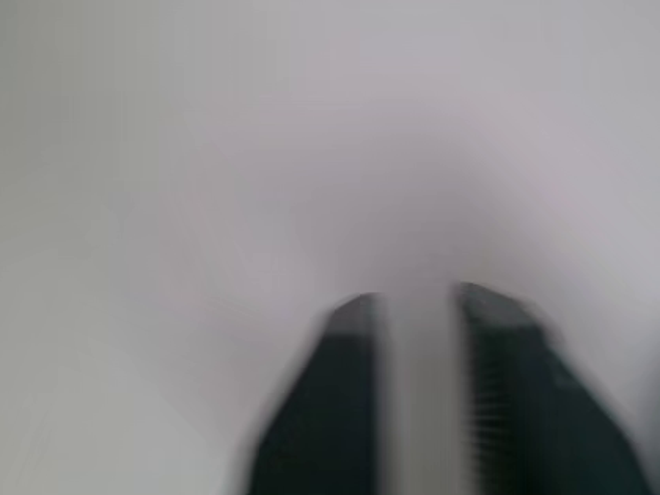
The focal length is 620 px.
Tell me the distance from the camera to the surface at (341,343). 77mm
Measure the surface at (505,359) to the surface at (348,352), straight line. 19mm
Depth estimate for the surface at (340,406), please. 68mm
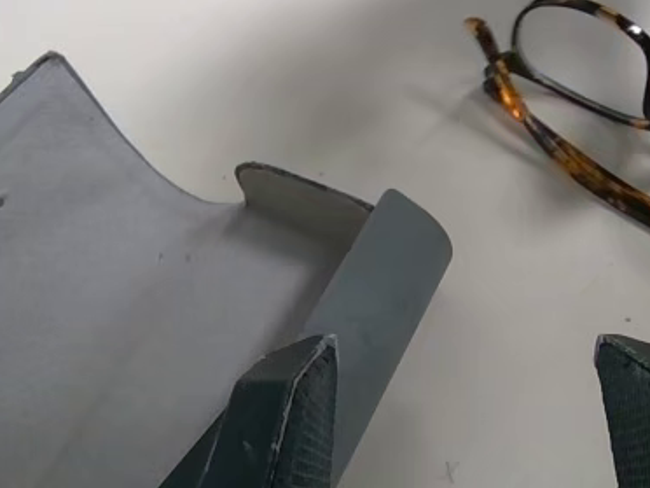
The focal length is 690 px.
Tell me the distance from the camera to the surface at (135,420). 163mm
Measure the surface at (378,142) to the surface at (81,105), straight line. 81mm
Depth estimate for the surface at (292,184), please. 174mm
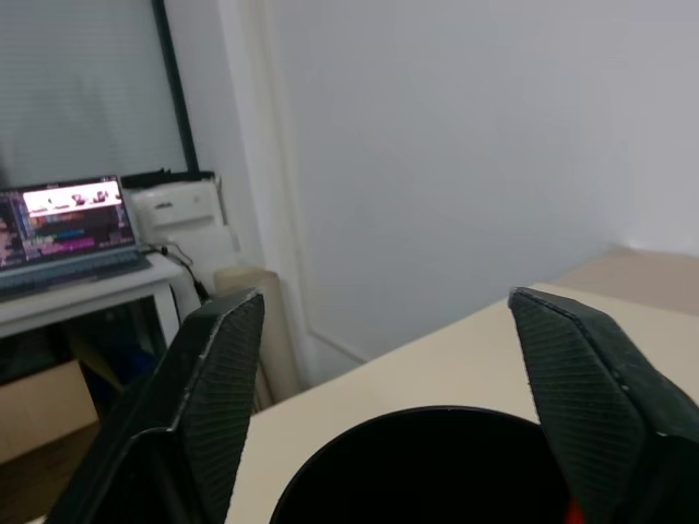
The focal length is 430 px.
Tell me the distance from the camera to the surface at (19,324). 839mm
Measure the surface at (524,337) to the surface at (592,336), straight line. 26mm
Depth estimate for the surface at (205,400), please. 65mm
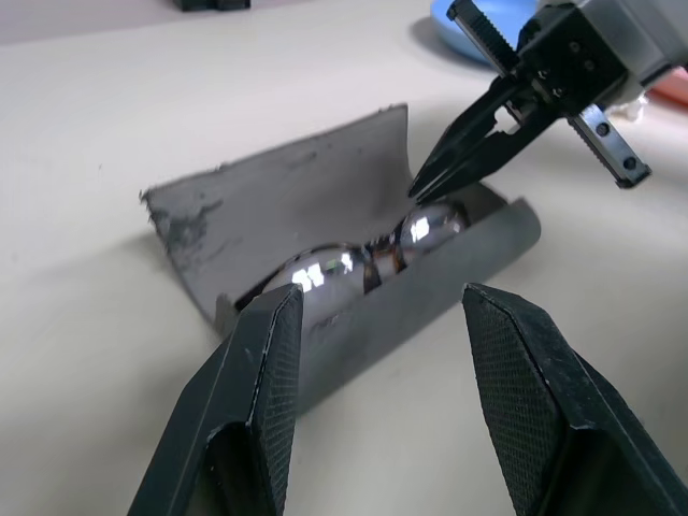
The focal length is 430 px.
Tell me the distance from the camera to the surface at (514,472). 76mm
Measure the surface at (171,353) to the surface at (272,312), straight line. 103mm
Depth estimate for the surface at (541,244), please. 221mm
